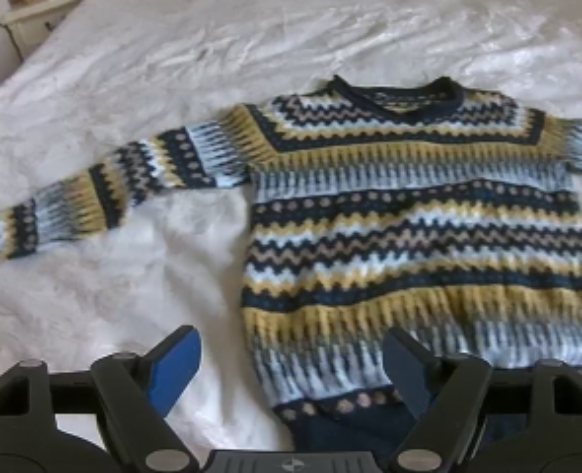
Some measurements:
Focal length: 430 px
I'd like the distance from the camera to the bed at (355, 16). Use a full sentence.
From the viewpoint of this photo, the bed at (355, 16) is 30.6 inches away.
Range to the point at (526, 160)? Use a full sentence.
Seen from the camera, the point at (526, 160) lies at a depth of 18.7 inches.
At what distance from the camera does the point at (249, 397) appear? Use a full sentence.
Relative to the camera, the point at (249, 397) sits at a depth of 13.0 inches.
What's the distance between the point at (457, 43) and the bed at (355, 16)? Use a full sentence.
The vector from the point at (457, 43) to the bed at (355, 16) has a length of 8.5 inches.
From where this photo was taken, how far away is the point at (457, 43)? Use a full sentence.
The distance from the camera to the point at (457, 43) comes out to 27.1 inches.
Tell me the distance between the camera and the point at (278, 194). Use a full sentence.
Relative to the camera, the point at (278, 194) sits at a depth of 18.3 inches.
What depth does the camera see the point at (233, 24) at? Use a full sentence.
The point at (233, 24) has a depth from the camera of 30.6 inches.
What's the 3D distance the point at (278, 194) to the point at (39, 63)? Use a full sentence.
The point at (278, 194) and the point at (39, 63) sit about 26.2 inches from each other.
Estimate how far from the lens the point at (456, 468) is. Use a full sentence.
Looking through the camera, the point at (456, 468) is about 2.3 inches away.
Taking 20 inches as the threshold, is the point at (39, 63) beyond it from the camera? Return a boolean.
True
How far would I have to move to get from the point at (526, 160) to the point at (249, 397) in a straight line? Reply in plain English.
Straight-line distance, the point at (526, 160) to the point at (249, 397): 16.8 inches.
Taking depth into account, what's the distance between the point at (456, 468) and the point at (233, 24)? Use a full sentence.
The segment joining the point at (456, 468) and the point at (233, 24) has a length of 34.1 inches.
